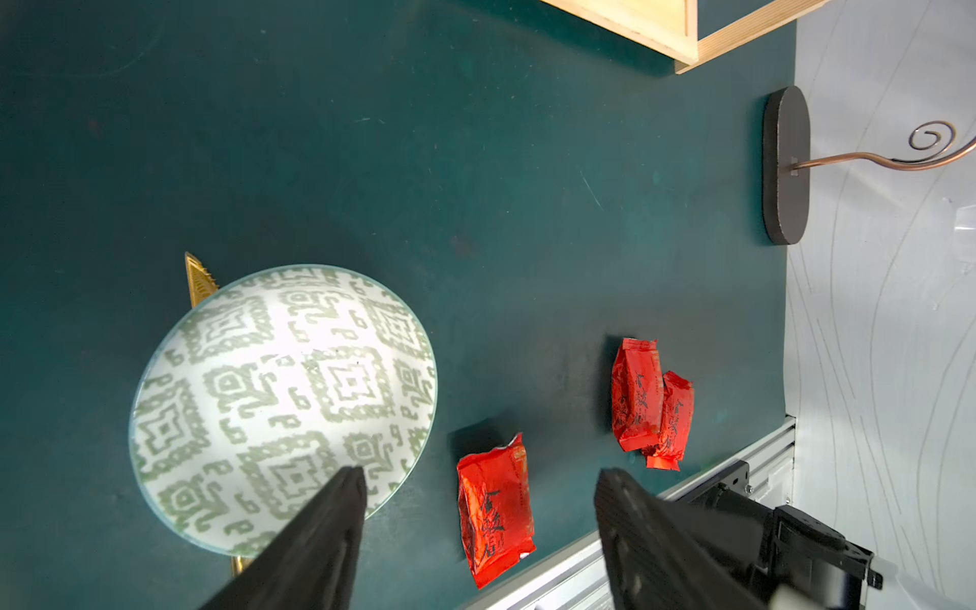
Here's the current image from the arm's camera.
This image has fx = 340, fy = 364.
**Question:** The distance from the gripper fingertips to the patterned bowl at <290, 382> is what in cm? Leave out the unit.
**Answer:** 13.6

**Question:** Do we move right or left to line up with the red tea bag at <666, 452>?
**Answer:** right

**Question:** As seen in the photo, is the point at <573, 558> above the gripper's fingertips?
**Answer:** No.

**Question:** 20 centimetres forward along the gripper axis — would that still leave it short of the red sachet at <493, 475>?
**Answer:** No.

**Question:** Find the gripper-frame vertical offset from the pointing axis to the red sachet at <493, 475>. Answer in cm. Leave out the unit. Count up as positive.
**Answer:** -12.7

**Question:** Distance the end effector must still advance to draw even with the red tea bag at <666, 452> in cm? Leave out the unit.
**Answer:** 18.3

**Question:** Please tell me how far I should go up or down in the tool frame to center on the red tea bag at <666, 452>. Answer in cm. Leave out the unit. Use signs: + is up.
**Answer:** -20.5

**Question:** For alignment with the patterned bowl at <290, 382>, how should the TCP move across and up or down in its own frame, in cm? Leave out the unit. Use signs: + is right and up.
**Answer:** [-10.3, -3.3]

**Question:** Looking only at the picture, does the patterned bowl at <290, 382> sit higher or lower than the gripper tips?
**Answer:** Higher.

